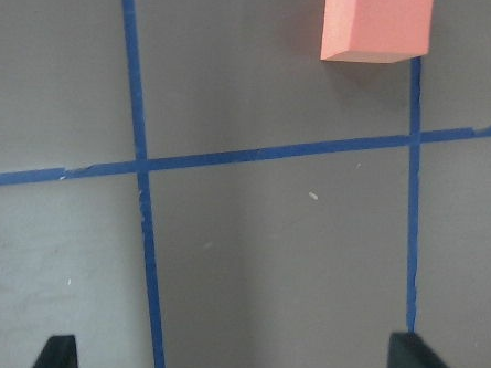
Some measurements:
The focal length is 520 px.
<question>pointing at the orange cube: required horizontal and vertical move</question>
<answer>right 4.5 in; up 5.8 in</answer>
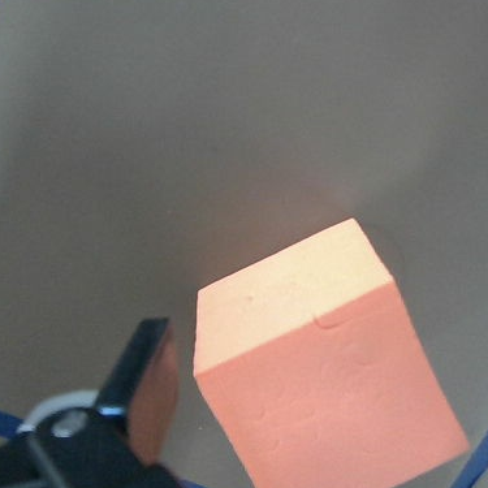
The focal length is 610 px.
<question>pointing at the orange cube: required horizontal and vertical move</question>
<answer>left 0.4 in; down 0.5 in</answer>
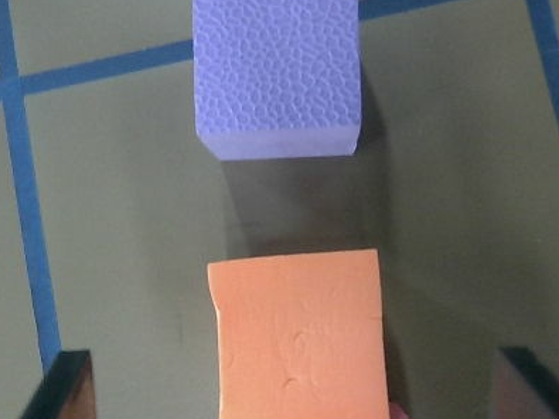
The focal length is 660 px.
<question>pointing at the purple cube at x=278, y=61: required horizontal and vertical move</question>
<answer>left 0.1 in; up 2.9 in</answer>
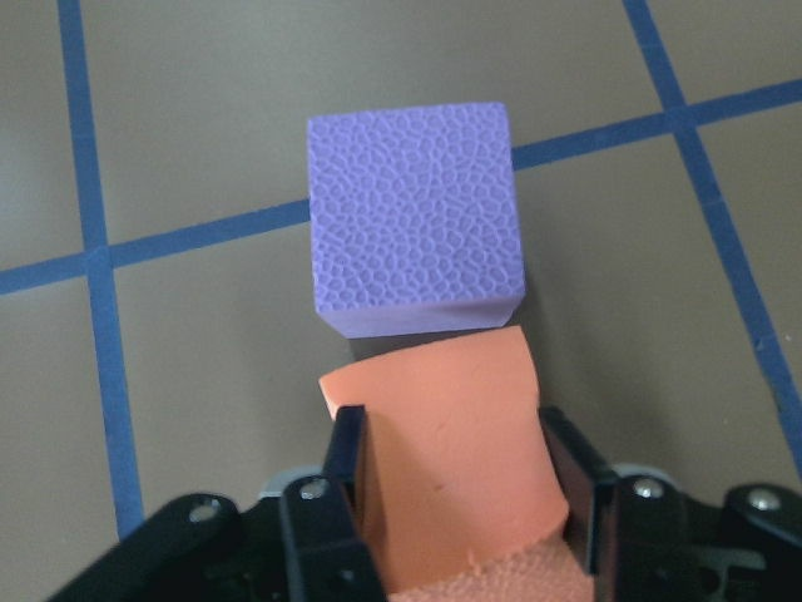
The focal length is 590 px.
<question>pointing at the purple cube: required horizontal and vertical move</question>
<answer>left 0.4 in; up 2.1 in</answer>
